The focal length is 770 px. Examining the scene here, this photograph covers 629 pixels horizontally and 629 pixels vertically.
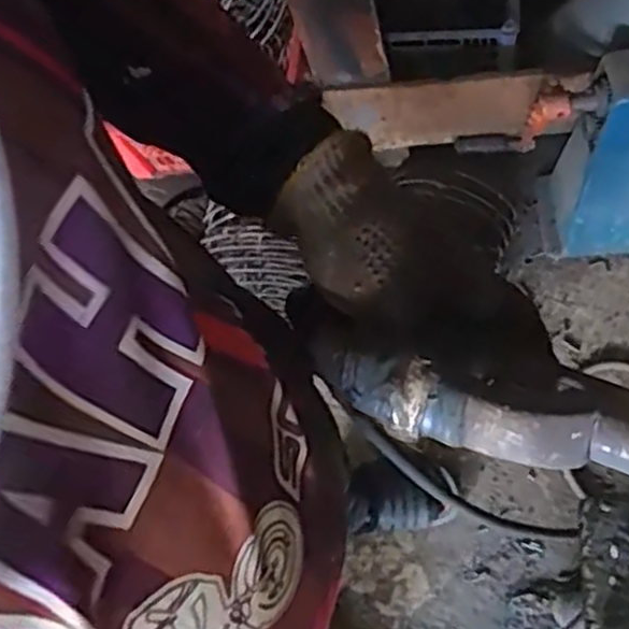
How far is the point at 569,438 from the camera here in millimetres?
287

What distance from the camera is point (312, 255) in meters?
0.359

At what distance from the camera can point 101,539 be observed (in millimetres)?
257

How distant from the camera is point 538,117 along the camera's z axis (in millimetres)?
1027

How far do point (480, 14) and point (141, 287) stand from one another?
1.228 m

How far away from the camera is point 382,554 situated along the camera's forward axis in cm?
120.2

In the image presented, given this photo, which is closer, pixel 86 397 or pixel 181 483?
pixel 86 397

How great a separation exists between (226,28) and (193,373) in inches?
7.53

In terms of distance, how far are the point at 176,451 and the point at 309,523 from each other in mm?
78

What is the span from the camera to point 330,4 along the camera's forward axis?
3.369ft

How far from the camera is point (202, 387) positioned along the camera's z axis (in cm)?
27.8

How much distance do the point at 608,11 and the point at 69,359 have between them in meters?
0.961

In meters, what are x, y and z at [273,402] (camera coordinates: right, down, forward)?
(-0.013, 0.032, 0.320)

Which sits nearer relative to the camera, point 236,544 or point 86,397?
point 86,397

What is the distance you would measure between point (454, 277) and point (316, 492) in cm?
11.0

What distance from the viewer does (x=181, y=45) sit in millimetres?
363

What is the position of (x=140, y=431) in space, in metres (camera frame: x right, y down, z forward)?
(-0.051, 0.034, 0.265)

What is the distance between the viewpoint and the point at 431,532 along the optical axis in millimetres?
1191

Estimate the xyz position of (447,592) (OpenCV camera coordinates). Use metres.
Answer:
(0.201, 0.391, 1.169)

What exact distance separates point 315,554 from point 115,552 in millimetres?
99
